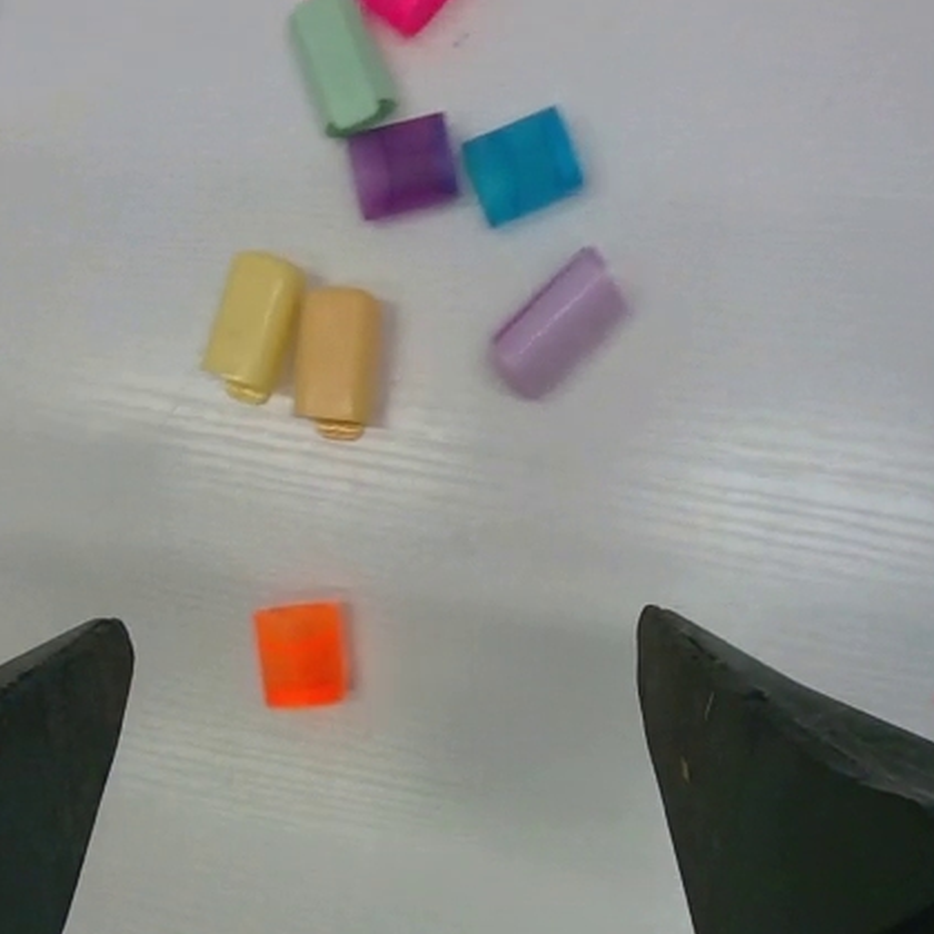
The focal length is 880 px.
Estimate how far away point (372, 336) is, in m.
0.264
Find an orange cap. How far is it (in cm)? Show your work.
Position in the image: (299, 652)
Opposite edges: (301, 603), (310, 707)
Size in the image = sqrt((310 - 301)^2 + (707 - 603)^2) = 104 px
Physical size ≈ 3.2 cm
Depth = focal length * physical size / size in the image = 880 * 3.2 / 104 = 27.1 cm
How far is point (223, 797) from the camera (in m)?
0.287
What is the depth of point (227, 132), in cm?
28.3
